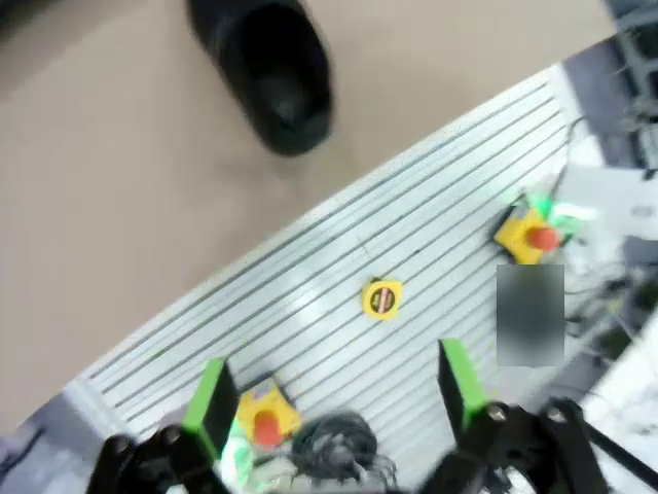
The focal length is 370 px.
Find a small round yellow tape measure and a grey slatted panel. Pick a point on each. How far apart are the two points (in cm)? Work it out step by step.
Small round yellow tape measure: pixel (381, 298), depth ≈ 53.8 cm
Grey slatted panel: pixel (432, 206), depth ≈ 55.7 cm
Offset in the image plane ≈ 16.0 cm
Depth offset = 55.7 − 53.8 = 1.9 cm
Straight-line distance = √(offset in the image plane² + depth offset²) = √(16.0² + 1.9²) = 16.1 cm
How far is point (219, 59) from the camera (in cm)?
27.6
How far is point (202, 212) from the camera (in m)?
0.346
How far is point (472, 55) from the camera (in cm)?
38.7
